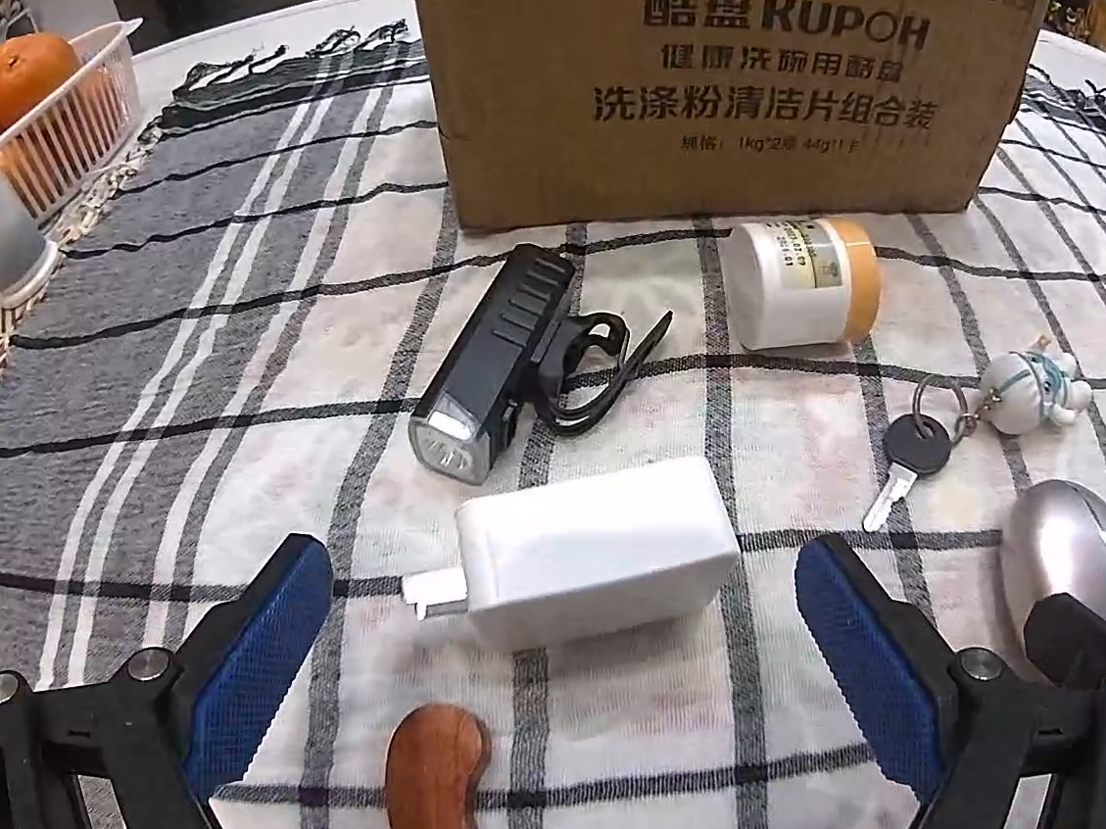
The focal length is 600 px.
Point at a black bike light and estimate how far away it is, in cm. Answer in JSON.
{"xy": [498, 360], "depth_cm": 15.9}
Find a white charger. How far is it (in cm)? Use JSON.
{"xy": [596, 553], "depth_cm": 10.7}
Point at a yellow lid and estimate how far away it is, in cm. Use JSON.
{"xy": [859, 279], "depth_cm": 16.0}
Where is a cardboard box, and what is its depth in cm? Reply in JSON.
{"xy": [718, 61], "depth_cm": 16.9}
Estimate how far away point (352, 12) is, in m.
0.43
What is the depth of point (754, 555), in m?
0.15
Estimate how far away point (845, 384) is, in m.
0.18
